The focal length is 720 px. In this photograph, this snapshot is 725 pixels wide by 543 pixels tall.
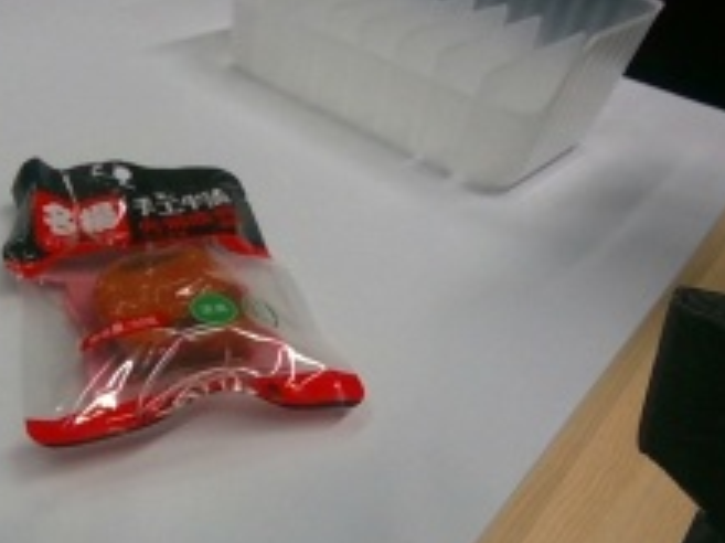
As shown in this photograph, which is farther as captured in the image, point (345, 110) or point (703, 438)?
point (345, 110)

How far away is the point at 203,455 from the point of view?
0.231 metres

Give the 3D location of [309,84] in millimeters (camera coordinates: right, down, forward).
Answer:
(-34, -116, 450)

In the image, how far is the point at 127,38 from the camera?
499 mm

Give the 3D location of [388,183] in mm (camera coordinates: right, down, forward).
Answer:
(13, -48, 404)

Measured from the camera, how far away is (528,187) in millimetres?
434

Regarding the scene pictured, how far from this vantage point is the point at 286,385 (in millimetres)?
245

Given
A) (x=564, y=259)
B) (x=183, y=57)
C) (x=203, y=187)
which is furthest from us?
(x=183, y=57)

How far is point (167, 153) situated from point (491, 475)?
23.6 centimetres

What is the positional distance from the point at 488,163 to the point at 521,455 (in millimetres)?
186

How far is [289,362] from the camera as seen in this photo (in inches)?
9.94

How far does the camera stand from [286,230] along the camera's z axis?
346 mm

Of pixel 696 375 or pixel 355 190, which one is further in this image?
pixel 355 190

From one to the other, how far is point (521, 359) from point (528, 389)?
0.057ft

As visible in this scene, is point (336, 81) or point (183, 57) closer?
point (336, 81)

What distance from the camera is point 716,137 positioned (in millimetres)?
550

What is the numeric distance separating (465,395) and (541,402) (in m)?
0.030

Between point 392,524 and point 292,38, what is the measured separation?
31.0cm

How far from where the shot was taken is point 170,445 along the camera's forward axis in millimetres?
230

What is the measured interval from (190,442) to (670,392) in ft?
0.572

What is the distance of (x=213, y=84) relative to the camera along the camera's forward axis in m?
0.461

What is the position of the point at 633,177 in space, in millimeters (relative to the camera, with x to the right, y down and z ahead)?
(160, -57, 472)

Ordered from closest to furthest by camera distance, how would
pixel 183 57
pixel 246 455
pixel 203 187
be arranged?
pixel 246 455 < pixel 203 187 < pixel 183 57
